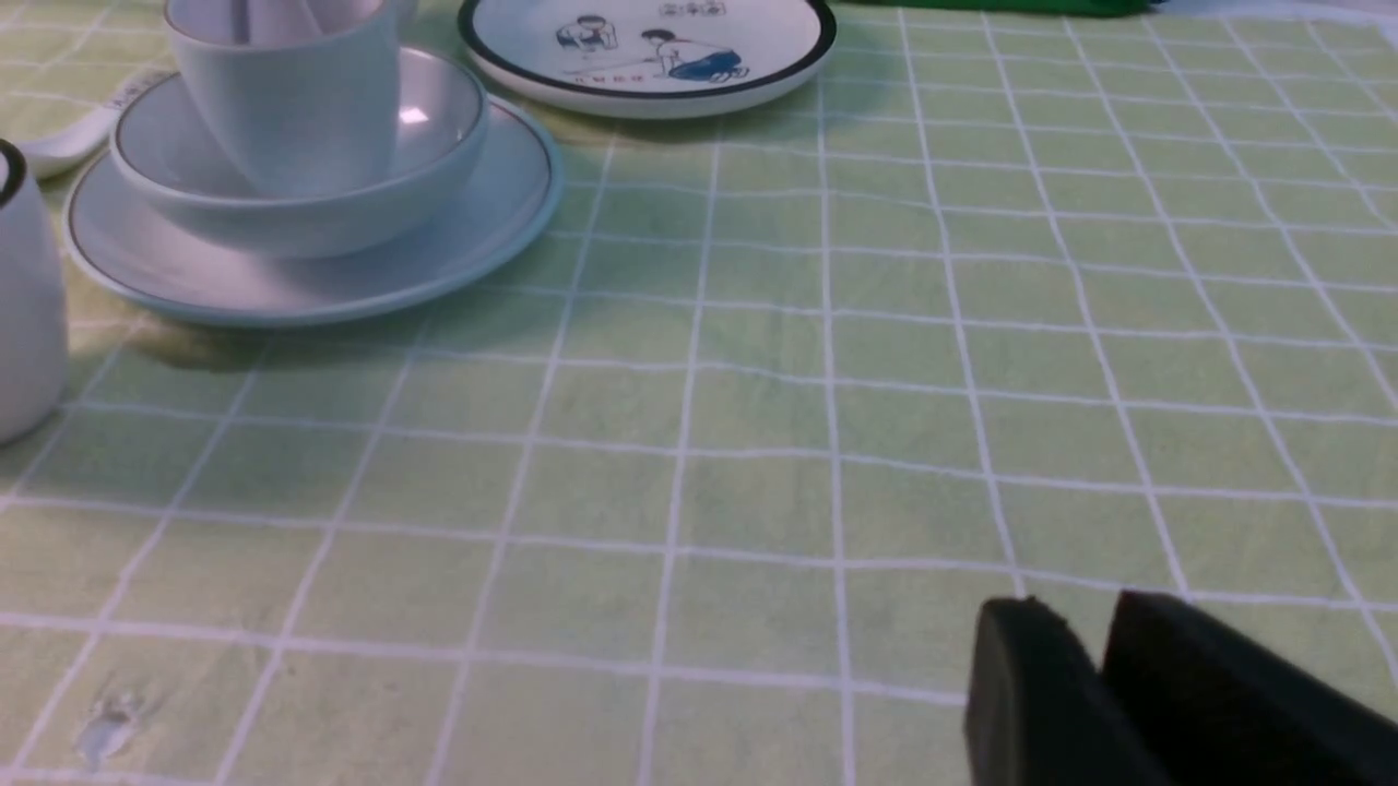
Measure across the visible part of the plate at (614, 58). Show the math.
Actual size ≈ 16.8 cm
Edges: (472, 59), (825, 59)
Apparent size = 825 − 472 = 353 px
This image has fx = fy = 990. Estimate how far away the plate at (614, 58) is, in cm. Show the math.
Distance = focal length × actual size / apparent size = 990 × 16.8 / 353 = 47.1 cm
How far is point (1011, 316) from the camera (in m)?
0.373
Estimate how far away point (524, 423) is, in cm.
32.0
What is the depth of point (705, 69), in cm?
50.6
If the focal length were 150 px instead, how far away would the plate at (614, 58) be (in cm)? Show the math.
Distance = focal length × actual size / apparent size = 150 × 16.8 / 353 = 7.1 cm
